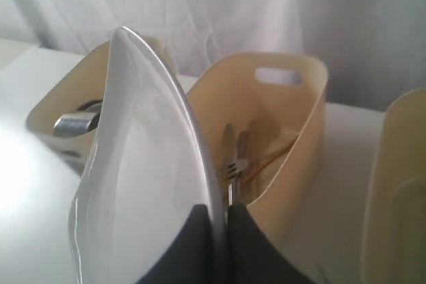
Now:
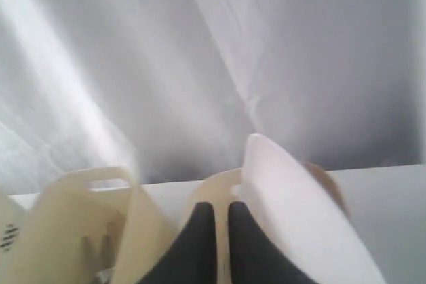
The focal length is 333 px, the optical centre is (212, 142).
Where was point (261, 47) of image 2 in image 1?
out of view
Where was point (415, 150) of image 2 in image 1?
out of view
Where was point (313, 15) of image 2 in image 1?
out of view
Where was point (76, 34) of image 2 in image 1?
out of view
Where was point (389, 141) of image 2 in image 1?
out of view
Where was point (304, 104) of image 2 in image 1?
out of view
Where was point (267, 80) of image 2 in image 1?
out of view
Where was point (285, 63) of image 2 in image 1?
out of view
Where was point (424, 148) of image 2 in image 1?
out of view
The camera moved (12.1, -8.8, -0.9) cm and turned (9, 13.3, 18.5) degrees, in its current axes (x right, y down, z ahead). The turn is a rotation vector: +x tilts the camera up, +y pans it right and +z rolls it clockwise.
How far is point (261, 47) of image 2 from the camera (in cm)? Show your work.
Same point in image 1: out of view, so can't triangulate
Depth by eye ≈ 42.7 cm
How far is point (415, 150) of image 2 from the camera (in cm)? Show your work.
Same point in image 1: out of view, so can't triangulate
Depth by eye ≈ 50.2 cm
